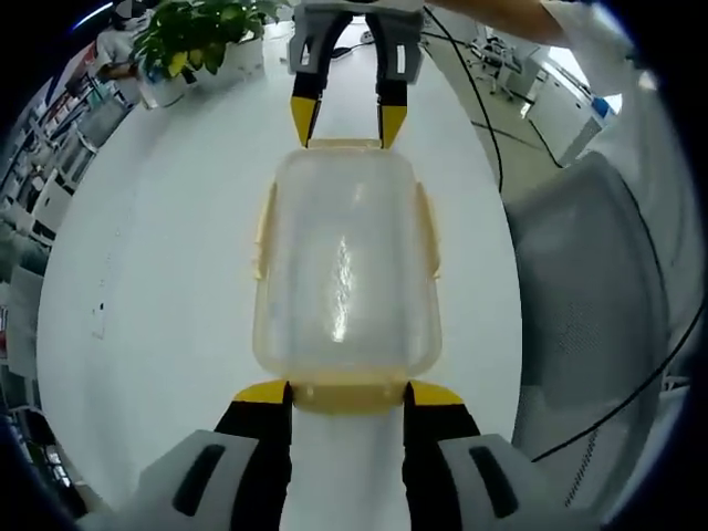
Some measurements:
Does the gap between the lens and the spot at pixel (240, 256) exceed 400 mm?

No.

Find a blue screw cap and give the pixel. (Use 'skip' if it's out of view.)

skip

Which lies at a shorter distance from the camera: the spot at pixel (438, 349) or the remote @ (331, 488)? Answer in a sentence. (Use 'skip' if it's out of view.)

skip

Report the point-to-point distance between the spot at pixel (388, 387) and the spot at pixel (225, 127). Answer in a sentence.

It's about 461 mm.

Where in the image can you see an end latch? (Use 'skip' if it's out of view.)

(347, 394)

